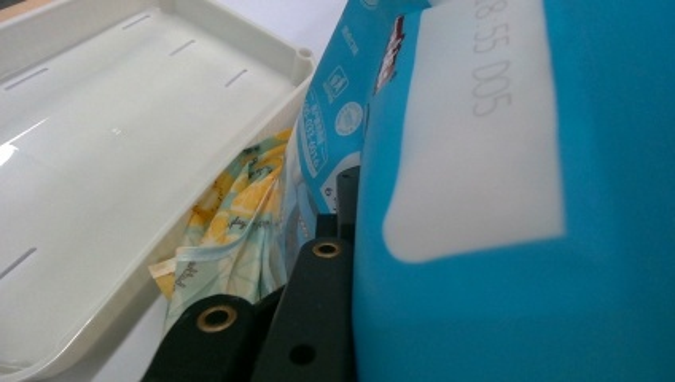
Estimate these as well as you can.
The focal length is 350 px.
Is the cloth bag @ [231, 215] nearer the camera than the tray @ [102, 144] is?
Yes.

